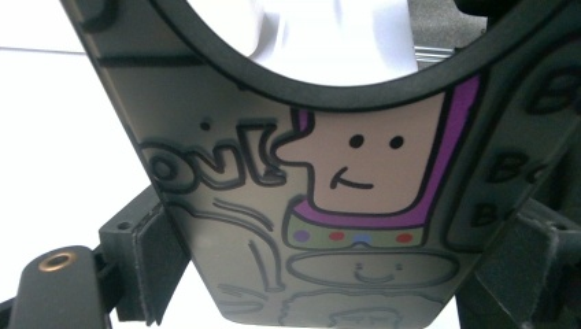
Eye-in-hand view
lens-to-surface at 298,281 distance - 8.5 centimeters
camera-to-surface at 125,241 distance - 6.4 centimeters
the surface at 122,300 vs the surface at 352,313 closest - The surface at 122,300
farther from camera (the surface at 217,278 vs the surface at 450,229) - The surface at 217,278
